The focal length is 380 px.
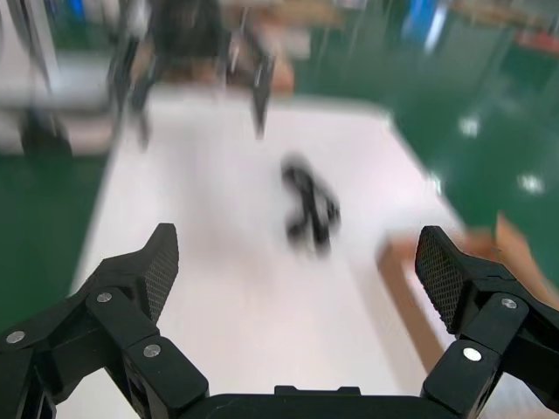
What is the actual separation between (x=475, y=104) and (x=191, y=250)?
257.7cm

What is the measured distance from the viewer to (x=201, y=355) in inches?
17.39

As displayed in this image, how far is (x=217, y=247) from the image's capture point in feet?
1.80

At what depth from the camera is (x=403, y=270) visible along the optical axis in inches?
19.41

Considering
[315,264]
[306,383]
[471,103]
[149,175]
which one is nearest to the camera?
[306,383]

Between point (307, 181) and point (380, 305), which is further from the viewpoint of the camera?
point (307, 181)

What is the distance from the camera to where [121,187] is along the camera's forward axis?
0.64m

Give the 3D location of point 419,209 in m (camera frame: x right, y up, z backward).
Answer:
(0.229, 0.001, -0.626)

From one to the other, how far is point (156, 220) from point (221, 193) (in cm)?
11.2

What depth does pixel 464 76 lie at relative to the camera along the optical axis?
2843mm

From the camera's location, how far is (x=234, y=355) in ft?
1.45

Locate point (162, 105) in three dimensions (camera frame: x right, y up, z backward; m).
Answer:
(-0.255, 0.228, -0.831)

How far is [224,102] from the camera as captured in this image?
2.769 ft

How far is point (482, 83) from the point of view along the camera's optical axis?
2761mm

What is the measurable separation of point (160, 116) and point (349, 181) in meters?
0.42

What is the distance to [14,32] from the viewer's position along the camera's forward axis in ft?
4.45

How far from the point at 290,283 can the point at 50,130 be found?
1.75 metres

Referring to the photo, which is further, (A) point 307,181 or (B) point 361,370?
(A) point 307,181

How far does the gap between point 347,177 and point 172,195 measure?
30.0 cm

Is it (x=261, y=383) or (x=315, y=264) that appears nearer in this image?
(x=261, y=383)

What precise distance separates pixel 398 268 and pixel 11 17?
1550 millimetres

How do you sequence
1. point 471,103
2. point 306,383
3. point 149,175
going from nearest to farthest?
point 306,383 < point 149,175 < point 471,103

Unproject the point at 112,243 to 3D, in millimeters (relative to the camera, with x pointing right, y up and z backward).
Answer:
(-246, -49, -555)
